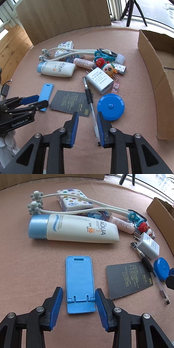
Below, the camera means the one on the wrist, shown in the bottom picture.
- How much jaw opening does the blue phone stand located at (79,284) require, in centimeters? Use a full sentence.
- The blue phone stand located at (79,284) has a width of 3.6 cm.
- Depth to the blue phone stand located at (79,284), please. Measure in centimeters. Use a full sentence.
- The distance between the lens and the blue phone stand located at (79,284) is 12.6 cm.
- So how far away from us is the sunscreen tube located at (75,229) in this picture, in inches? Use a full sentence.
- The sunscreen tube located at (75,229) lies at roughly 5.4 in from the camera.
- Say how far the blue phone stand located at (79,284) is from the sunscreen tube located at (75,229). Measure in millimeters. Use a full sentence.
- The distance of the blue phone stand located at (79,284) from the sunscreen tube located at (75,229) is about 77 mm.
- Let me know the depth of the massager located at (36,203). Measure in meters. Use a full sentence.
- In this image, the depth of the massager located at (36,203) is roughly 0.129 m.
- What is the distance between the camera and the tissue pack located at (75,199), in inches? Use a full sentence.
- The camera is separated from the tissue pack located at (75,199) by 6.4 in.
